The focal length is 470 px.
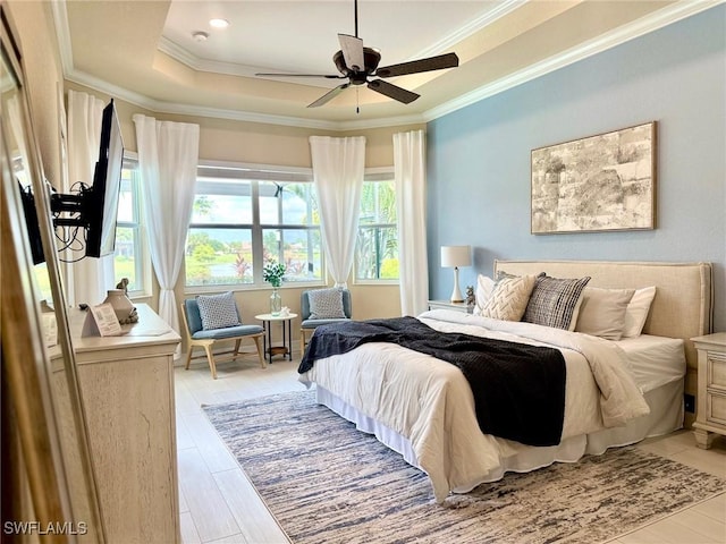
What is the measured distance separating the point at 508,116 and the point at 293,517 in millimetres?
4182

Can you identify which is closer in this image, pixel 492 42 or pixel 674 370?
pixel 674 370

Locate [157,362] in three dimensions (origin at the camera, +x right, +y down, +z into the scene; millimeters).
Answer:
(-808, 354, 1851)

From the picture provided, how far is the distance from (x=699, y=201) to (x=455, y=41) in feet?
8.11

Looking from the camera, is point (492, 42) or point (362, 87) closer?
point (492, 42)

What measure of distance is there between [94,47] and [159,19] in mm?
781

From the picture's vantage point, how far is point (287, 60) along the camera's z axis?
16.0ft

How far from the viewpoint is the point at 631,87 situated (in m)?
3.70

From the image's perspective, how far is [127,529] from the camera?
1.80 metres

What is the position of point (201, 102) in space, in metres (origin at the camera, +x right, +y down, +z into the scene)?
(-1.83, -1.92, 5.33)

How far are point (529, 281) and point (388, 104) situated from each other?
2.81 m

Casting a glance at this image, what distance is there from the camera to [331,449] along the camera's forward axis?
3115mm

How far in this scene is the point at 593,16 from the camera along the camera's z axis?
345cm

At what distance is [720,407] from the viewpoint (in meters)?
2.90

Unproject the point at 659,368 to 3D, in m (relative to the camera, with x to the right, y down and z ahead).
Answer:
(1.97, 0.64, 3.14)

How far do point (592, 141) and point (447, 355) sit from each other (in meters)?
2.46

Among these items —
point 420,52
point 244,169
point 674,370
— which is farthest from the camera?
point 244,169

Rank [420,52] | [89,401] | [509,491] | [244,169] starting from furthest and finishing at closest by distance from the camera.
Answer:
[244,169]
[420,52]
[509,491]
[89,401]

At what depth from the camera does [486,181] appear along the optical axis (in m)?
5.17

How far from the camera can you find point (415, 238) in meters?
5.99

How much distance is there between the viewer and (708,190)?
3.24 m

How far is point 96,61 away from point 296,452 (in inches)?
144
